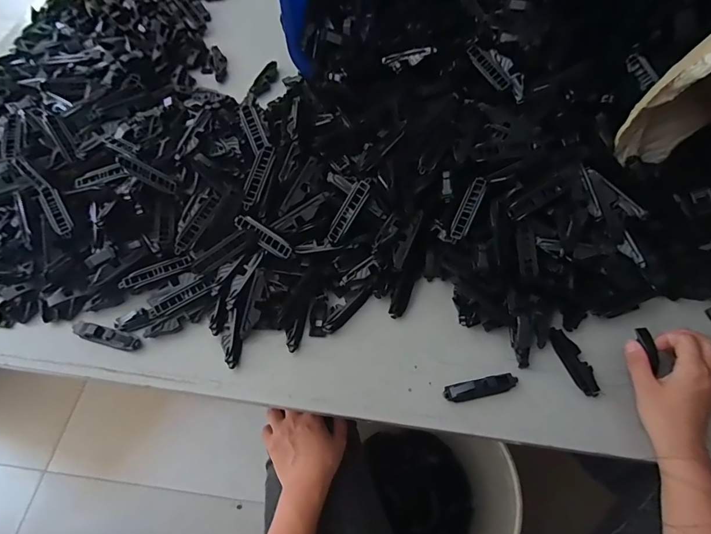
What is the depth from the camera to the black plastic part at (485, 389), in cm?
42.8
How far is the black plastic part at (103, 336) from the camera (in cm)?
44.9
